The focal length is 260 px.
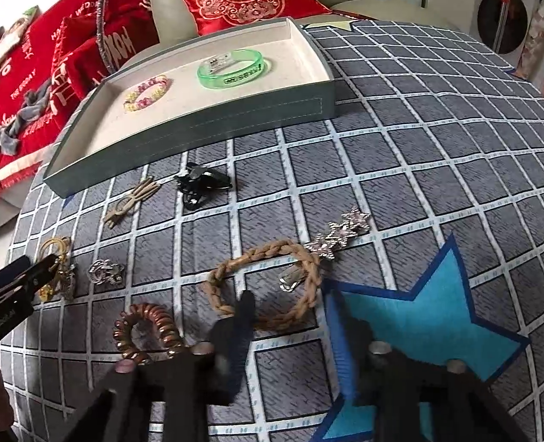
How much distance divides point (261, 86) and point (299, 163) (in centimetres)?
11.4

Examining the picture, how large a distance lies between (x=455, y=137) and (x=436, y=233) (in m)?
0.10

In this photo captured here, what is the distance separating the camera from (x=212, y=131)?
0.631 ft

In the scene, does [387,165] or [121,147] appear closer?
[387,165]

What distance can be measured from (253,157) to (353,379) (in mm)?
159

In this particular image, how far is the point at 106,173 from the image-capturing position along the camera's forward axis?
0.21 metres

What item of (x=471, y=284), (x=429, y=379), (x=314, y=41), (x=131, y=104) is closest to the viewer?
(x=429, y=379)

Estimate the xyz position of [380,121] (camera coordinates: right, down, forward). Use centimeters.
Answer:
(8.5, -8.0, 18.6)

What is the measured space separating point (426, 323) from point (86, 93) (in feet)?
3.17

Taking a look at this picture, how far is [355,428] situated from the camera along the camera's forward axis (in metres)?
0.09

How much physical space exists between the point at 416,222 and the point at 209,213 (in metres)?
0.13

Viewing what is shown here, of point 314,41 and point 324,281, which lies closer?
point 324,281

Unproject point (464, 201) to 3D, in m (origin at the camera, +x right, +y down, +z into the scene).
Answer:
(0.125, -0.014, 0.138)

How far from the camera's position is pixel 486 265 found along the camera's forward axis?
0.12 meters

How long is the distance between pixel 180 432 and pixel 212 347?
3.5 cm

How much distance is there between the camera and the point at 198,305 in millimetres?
137

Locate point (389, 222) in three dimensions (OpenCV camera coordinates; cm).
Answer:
(6.8, 0.0, 14.2)

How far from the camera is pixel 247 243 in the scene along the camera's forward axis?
0.497ft

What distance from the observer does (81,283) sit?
0.16m

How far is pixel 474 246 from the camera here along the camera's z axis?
4.83 inches

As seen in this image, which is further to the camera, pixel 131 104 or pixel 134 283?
pixel 131 104

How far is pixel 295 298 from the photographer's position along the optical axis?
0.13 metres

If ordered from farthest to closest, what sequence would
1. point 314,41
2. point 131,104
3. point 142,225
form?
point 314,41
point 131,104
point 142,225
